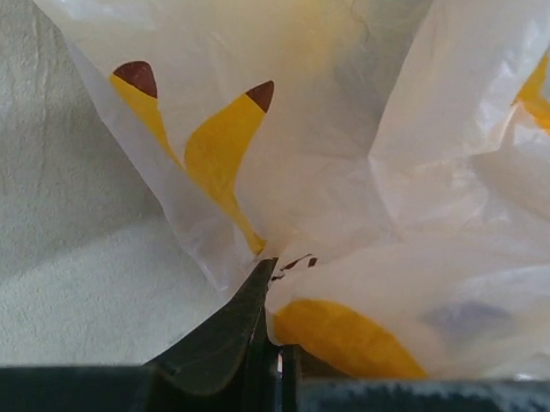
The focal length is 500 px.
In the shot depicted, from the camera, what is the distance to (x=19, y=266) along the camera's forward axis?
6.08 inches

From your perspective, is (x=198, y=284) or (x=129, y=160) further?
(x=198, y=284)

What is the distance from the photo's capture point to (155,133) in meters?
0.155

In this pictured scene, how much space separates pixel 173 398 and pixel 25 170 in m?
0.122

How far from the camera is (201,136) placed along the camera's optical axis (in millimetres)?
161

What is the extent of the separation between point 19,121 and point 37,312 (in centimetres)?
6.3

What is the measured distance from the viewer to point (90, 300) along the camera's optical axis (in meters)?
0.172

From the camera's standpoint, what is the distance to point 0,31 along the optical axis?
0.416 ft

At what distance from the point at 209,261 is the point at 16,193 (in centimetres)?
6.9

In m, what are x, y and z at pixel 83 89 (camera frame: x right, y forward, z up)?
(-0.054, 0.143, 0.033)

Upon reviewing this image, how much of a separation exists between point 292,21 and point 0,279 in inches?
4.79

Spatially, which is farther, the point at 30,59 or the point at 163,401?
the point at 30,59

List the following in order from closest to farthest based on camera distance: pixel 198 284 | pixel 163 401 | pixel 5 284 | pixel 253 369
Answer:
1. pixel 163 401
2. pixel 253 369
3. pixel 5 284
4. pixel 198 284

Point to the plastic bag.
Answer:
[460,141]

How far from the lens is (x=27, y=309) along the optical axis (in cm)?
16.2

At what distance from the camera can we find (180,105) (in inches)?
6.14

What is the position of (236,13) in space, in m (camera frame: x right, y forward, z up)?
(-0.012, 0.157, 0.061)

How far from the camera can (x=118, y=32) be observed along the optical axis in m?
0.141
